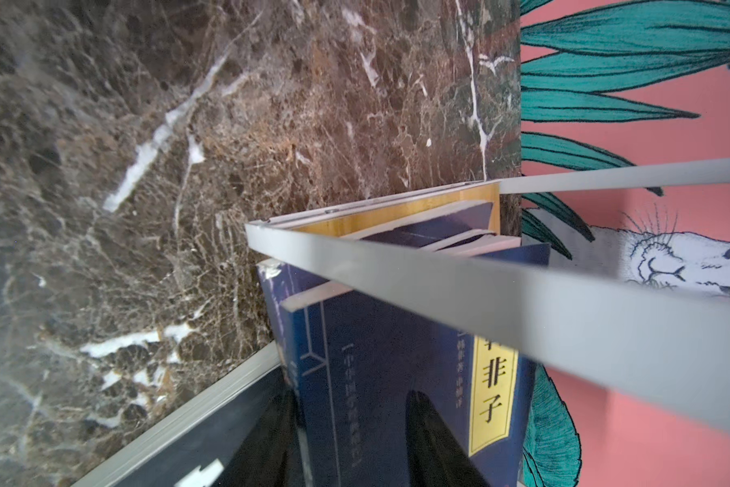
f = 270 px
Can you confirm the jaws are lined up with the yellow label located at (490,413) to within 4 cm? Reply YES or NO.
NO

If the hand keeps moving straight where it points, how far until the fingertips are level with the yellow label located at (490,413)?
about 3.0 cm

